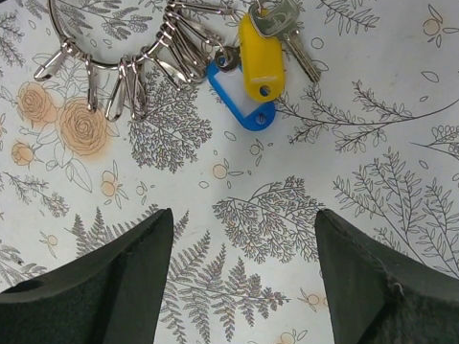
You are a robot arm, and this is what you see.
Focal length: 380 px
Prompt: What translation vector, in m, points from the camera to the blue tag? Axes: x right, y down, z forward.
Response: (0.005, -0.031, 0.211)

